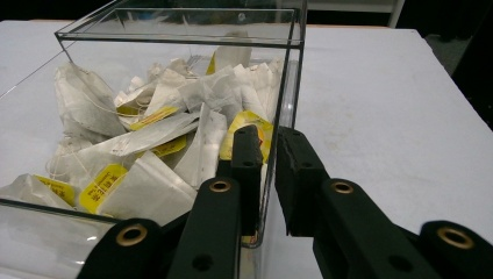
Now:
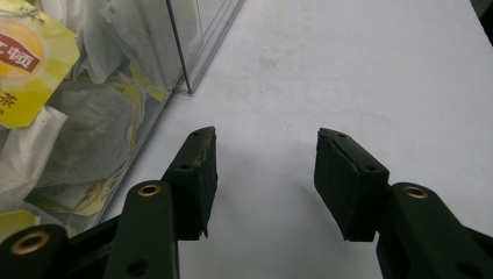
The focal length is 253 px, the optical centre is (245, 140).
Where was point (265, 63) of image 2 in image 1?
[329, 144]
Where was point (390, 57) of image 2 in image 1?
[414, 133]
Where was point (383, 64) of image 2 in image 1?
[411, 139]
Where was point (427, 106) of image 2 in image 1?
[451, 168]
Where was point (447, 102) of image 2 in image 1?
[464, 164]
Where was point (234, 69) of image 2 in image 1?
hidden
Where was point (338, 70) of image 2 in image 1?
[382, 146]
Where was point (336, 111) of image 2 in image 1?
[390, 176]
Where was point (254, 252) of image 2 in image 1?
out of view
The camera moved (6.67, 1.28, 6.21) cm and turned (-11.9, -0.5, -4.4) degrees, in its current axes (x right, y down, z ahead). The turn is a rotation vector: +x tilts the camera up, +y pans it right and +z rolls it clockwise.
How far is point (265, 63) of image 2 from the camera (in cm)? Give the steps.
In image 1: (329, 144)
Lens distortion: small
Corrected for the turn = (329, 144) rotated by (11.9, 0.5, 4.4) degrees = (334, 98)
Shift in x = 334 - 265 = 69 px
Pixels from centre = 334 - 245 = 89 px
Depth = (focal length × move right - pixels from centre × move ahead) / shift = (253 × 6.67 - 89 × 6.21) / 69 = (1687.51 - 552.69) / 69 = 1134.82 / 69 = 16.4 cm
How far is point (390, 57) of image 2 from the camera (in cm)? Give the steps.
In image 1: (414, 133)
Lens distortion: small
Corrected for the turn = (414, 133) rotated by (11.9, 0.5, 4.4) degrees = (423, 93)
Shift in y = 93 - 57 = 36 px
Pixels from centre = 93 - 140 = -47 px
Depth = (focal length × move down - pixels from centre × move ahead) / shift = (253 × 1.28 - (-47) × 6.21) / 36 = (323.84 - (-291.87)) / 36 = 615.71 / 36 = 17.1 cm
